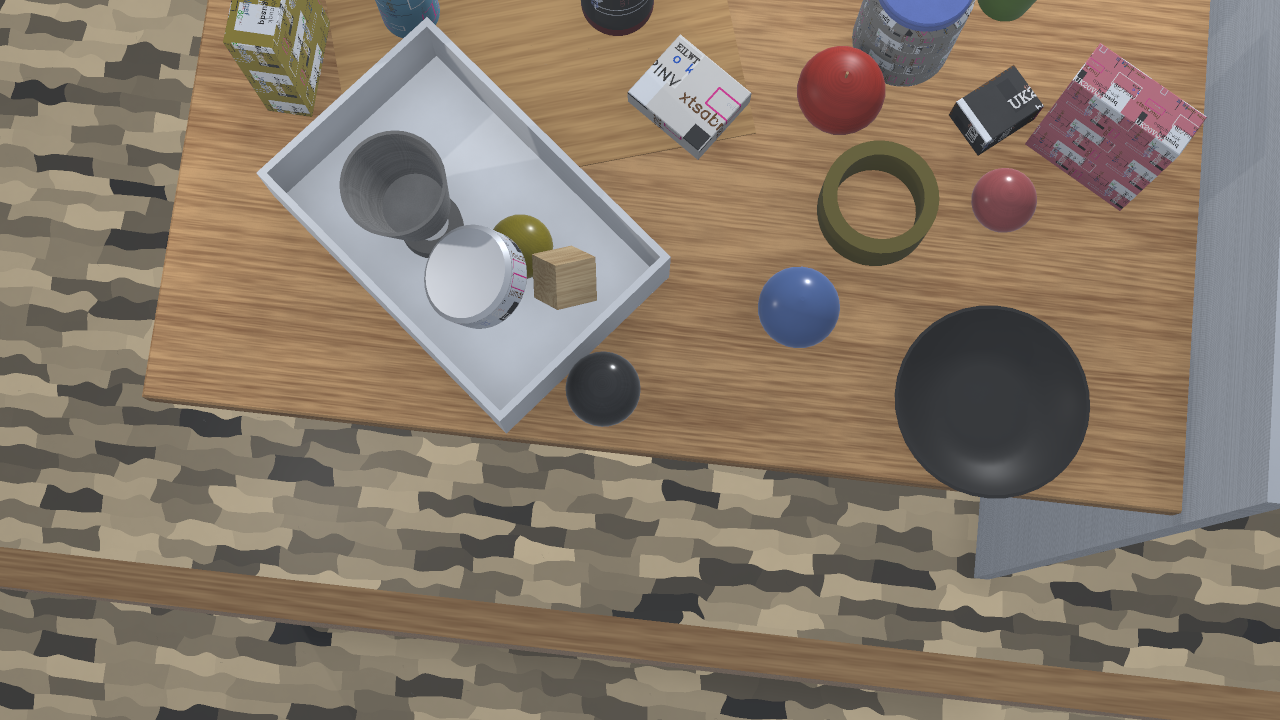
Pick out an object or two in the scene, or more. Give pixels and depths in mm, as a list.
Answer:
- ball (1004,200): 1472 mm
- bowl (992,401): 1493 mm

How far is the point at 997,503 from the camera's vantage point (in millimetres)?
2275

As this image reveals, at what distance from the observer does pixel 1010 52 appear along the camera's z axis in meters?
1.554

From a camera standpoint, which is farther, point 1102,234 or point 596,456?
point 596,456

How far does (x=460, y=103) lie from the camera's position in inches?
60.58

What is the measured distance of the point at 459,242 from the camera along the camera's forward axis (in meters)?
1.438

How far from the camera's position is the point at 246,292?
1.512 meters

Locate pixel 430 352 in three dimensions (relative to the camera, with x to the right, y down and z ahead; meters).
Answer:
(-0.178, -0.006, 1.447)

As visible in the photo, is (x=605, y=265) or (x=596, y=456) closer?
(x=605, y=265)

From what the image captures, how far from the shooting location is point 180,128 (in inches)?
98.11

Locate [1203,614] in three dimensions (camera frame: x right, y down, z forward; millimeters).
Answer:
(784, 354, 2373)

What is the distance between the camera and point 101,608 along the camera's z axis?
236.9cm

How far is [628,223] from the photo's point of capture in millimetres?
1445

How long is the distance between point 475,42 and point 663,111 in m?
0.188

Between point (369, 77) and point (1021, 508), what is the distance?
105.6 cm

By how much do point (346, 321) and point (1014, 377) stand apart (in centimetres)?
59.1

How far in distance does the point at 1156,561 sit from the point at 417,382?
1.303 metres
